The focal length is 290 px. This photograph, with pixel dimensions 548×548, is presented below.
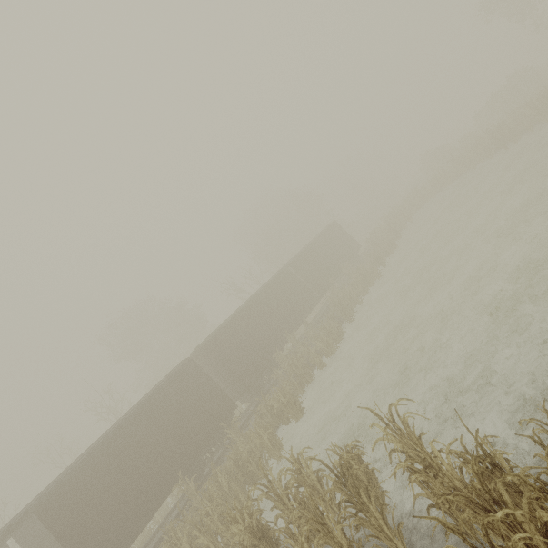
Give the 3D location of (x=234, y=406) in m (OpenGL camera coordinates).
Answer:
(-2.09, -7.05, -15.46)

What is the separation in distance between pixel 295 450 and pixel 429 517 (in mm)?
9955

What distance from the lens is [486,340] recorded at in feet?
27.3

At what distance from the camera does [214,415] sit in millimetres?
14760

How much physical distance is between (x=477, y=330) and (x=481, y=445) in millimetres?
6530

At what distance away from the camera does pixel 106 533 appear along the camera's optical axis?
10920 millimetres

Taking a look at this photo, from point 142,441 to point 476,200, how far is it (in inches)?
906

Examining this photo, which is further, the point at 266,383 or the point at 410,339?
the point at 266,383

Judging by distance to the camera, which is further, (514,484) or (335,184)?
(335,184)

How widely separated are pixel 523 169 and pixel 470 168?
11.1 m

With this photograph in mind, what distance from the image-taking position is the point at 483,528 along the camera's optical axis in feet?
9.29

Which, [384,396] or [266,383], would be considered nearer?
[384,396]

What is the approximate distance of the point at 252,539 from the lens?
21.6ft

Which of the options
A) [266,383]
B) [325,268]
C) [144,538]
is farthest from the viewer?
[325,268]

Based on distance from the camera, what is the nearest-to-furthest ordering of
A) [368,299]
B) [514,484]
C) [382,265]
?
[514,484] < [368,299] < [382,265]

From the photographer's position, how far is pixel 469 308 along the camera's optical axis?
1029 centimetres

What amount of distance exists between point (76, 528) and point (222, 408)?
683 cm

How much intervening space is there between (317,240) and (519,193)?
1415cm

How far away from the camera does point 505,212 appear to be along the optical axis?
14.0 meters

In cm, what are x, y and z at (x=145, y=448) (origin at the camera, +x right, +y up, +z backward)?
(-568, -771, -1279)

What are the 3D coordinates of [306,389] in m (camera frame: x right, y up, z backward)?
(1.72, -6.15, -15.59)
